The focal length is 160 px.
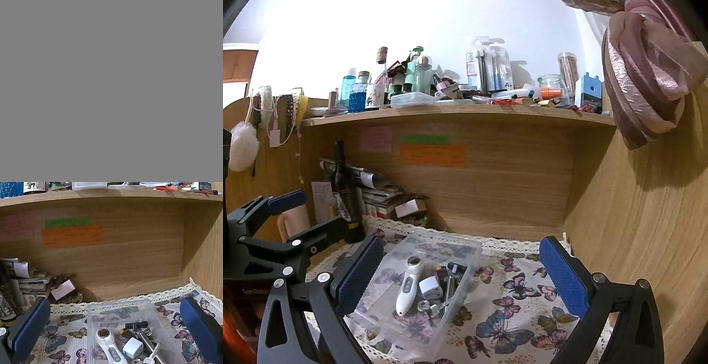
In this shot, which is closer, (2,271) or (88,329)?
(2,271)

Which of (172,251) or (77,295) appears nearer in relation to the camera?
(77,295)

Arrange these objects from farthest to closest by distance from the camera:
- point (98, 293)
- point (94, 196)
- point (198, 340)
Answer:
point (98, 293) → point (94, 196) → point (198, 340)

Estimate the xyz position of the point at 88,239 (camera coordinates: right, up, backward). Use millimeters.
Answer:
(-76, 108, -503)

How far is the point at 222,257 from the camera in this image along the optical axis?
38.6cm

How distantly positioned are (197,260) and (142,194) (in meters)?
0.36

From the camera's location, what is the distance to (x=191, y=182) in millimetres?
320

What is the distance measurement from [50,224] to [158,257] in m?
0.40

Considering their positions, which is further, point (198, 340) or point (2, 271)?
point (2, 271)

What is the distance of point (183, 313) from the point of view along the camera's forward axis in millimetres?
106

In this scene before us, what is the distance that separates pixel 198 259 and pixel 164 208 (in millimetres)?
223

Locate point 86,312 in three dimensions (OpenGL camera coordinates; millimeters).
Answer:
(-77, -120, -468)

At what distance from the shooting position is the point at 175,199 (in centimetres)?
33.9

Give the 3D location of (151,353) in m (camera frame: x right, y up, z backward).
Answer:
(0.085, -0.179, -0.307)

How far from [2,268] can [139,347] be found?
1.194 feet

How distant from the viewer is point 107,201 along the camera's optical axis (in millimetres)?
341

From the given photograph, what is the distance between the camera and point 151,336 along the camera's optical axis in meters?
0.37

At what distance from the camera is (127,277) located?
0.58m

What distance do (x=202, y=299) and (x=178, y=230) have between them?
0.911 feet

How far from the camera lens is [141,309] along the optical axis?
495 millimetres

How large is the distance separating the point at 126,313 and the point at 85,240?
266 millimetres

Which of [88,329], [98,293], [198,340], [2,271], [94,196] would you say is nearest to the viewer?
[198,340]

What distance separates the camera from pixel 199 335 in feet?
0.26
